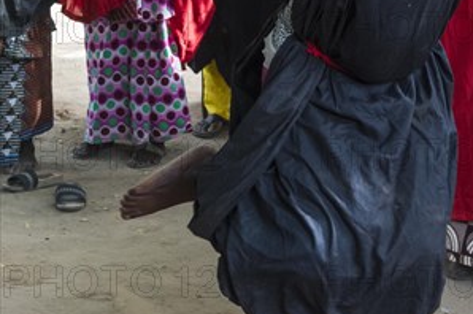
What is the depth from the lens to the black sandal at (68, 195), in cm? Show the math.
Edges: (54, 197), (86, 197)
Actual span across the line of sight ≈ 14.1 cm
Apparent span = 86 - 54 = 32 px
Focal length ≈ 1140 px
Distance from the camera = focal length · actual span / apparent span = 1140 · 14.1 / 32 = 502.3 cm
